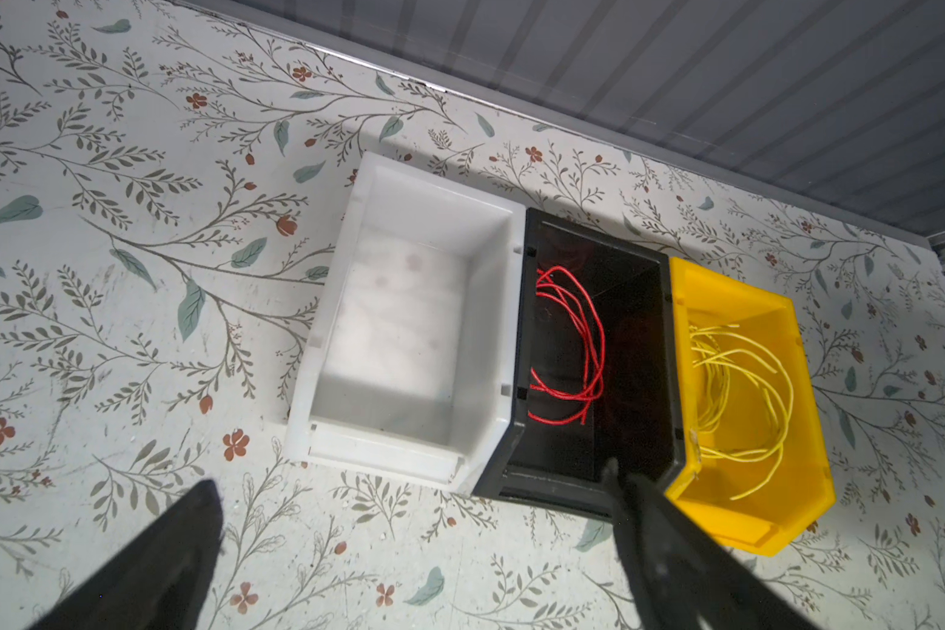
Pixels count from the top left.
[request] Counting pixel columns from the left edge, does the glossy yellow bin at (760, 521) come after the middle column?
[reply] yes
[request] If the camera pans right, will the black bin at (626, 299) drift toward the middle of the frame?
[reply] yes
